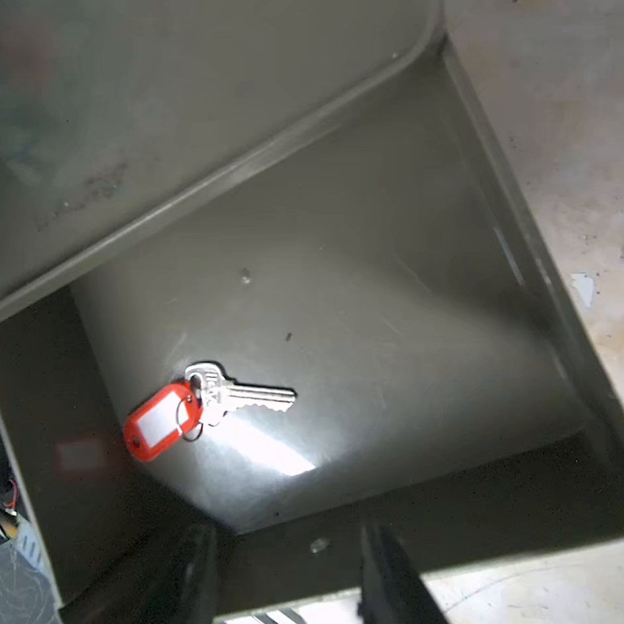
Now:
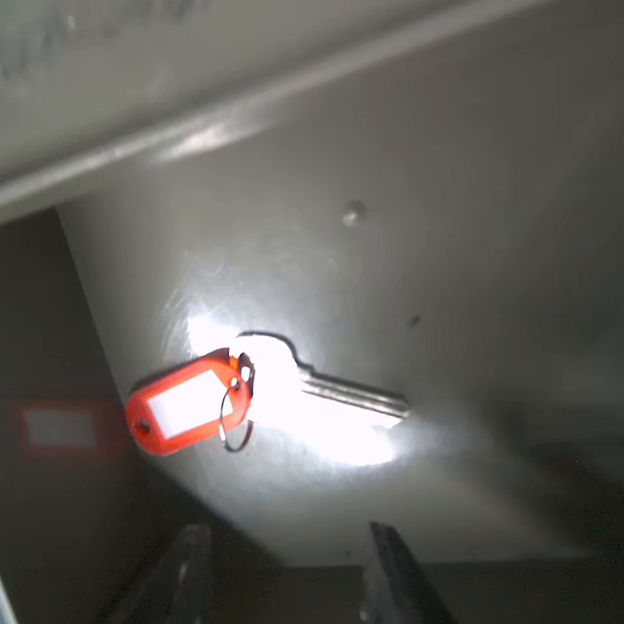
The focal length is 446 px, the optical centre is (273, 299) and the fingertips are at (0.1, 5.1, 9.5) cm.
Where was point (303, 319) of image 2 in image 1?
[225, 348]
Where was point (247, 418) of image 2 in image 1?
[199, 422]
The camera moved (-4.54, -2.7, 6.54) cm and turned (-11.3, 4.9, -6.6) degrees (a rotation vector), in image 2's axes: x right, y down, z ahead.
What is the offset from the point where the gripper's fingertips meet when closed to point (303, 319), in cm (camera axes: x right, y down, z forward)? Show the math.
Same point in image 1: (225, 348)
Lens distortion: small
Without the rotation = (225, 348) rotated by (11.3, -4.9, 6.6) degrees = (186, 252)
Parallax in x = 186 - 303 = -117 px
Pixels from centre = 186 - 273 = -87 px
Depth = (focal length * move right - pixels from centre * move ahead) / parallax = (446 * (-4.54) - (-87) * 6.54) / (-117) = (-2024.84 - (-568.98)) / (-117) = -1455.86 / (-117) = 12.4 cm
Right of the camera = (x - centre x) * depth / focal length = (303 - 273) * 12.4 / 446 = 0.8 cm
Down from the camera = (y - centre y) * depth / focal length = (319 - 299) * 12.4 / 446 = 0.6 cm
From the fingertips = (right, down, depth) - fingertips = (0.8, 0.6, 12.4) - (0.1, 5.1, 9.5) = (0.7, -4.5, 2.9) cm
Would the fingertips close on that exact spot? no
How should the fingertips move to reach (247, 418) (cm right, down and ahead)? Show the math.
Same point in image 1: (199, 422)
Lens distortion: small
Without the rotation = (199, 422) rotated by (11.3, -4.9, 6.6) degrees = (154, 321)
Parallax in y = 321 - 418 = -97 px
Pixels from centre = 321 - 299 = 22 px
Depth = (focal length * move down - pixels from centre * move ahead) / parallax = (446 * (-2.7) - 22 * 6.54) / (-97) = (-1204.2 - 143.88) / (-97) = -1348.08 / (-97) = 13.9 cm
Right of the camera: about -0.8 cm
Down from the camera: about 3.4 cm
From the fingertips = (right, down, depth) - fingertips = (-0.8, 3.4, 13.9) - (0.1, 5.1, 9.5) = (-0.9, -1.7, 4.4) cm
Would the fingertips close on that exact spot? no
